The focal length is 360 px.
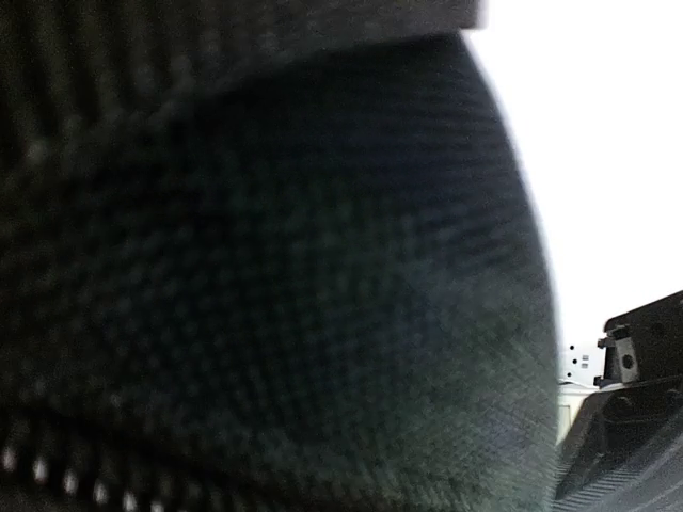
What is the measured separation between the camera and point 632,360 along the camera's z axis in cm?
10.5

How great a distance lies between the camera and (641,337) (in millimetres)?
104

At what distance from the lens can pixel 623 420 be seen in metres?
0.084

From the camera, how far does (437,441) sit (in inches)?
2.11

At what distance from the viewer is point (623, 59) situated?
352 millimetres

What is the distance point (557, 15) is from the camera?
0.372 m

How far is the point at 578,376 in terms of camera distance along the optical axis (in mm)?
367

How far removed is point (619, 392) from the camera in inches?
3.76
